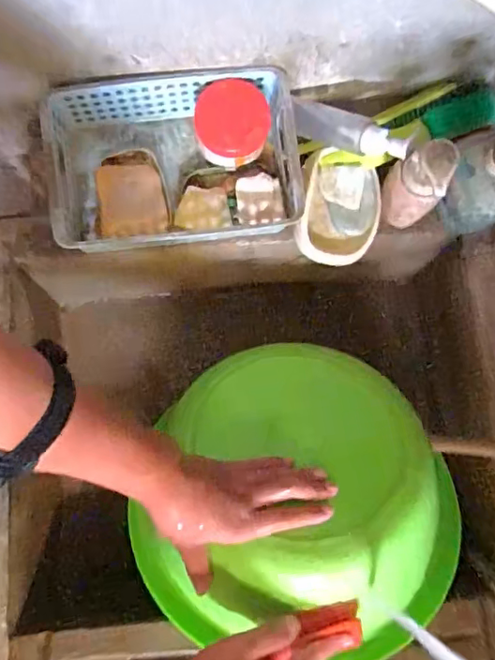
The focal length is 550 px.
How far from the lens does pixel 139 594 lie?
58.8 cm

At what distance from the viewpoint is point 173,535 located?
46.5cm

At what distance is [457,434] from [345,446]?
160mm

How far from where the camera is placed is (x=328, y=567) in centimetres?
49.0

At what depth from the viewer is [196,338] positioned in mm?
849

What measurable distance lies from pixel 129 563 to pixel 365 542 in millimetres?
265

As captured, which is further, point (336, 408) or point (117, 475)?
point (336, 408)

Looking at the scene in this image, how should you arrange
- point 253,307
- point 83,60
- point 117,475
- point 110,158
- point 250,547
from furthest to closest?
point 253,307 > point 110,158 > point 83,60 > point 250,547 > point 117,475

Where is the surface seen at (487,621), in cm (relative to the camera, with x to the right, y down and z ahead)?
(24.3, 29.5, 56.7)

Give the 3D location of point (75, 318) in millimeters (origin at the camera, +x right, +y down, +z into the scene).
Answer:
(-252, -17, 791)

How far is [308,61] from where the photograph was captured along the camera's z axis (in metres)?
0.58

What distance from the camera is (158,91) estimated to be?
0.60m

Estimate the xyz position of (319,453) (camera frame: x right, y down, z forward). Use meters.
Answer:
(0.072, 0.125, 0.561)

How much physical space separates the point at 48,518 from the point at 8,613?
9.8cm

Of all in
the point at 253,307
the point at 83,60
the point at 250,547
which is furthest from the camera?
the point at 253,307

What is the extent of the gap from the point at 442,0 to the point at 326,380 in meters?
0.39

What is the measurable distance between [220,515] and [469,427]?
31.7 centimetres

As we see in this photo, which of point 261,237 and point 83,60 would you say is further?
point 261,237

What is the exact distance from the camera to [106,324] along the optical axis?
2.706 ft

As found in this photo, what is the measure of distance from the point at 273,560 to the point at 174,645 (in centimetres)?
16.8

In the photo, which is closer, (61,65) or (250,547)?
(250,547)

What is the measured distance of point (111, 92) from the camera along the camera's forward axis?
0.58 m

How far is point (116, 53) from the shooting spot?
55.3 centimetres
